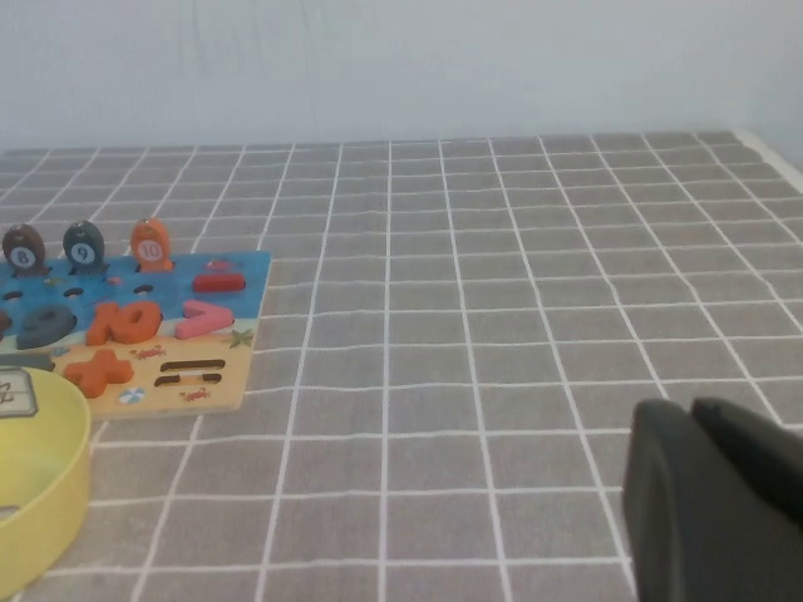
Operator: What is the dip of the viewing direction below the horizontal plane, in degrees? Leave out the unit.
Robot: 31
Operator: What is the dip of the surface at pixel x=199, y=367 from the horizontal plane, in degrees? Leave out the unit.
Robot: 1
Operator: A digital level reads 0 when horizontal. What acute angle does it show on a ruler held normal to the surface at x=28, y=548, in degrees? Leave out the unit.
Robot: 11
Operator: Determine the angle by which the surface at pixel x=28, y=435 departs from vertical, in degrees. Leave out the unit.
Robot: 24
